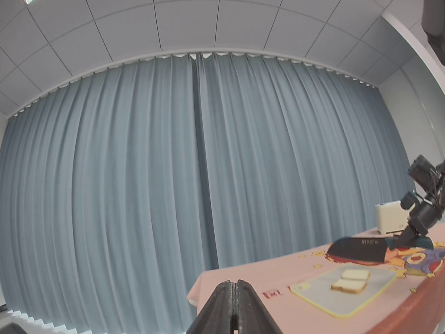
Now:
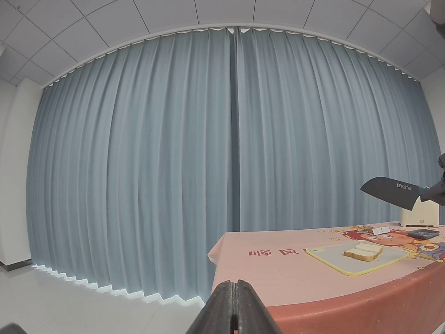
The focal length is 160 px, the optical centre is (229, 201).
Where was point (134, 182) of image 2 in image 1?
[102, 220]
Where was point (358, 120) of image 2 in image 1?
[323, 134]
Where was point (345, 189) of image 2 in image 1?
[318, 203]
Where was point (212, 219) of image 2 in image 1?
[187, 252]
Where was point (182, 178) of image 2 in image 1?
[151, 212]
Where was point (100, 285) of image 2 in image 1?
[79, 331]
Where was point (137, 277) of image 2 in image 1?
[117, 321]
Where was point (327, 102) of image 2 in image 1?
[291, 120]
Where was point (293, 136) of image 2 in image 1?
[261, 158]
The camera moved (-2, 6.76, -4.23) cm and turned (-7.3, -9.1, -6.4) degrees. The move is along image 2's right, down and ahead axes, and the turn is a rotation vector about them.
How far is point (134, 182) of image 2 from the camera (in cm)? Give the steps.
Same point in image 1: (102, 220)
Lens distortion: too large to triangulate
Estimated depth ≈ 128.4 cm
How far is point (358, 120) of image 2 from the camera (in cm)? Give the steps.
Same point in image 1: (323, 134)
Lens distortion: too large to triangulate
Estimated depth ≈ 123.6 cm
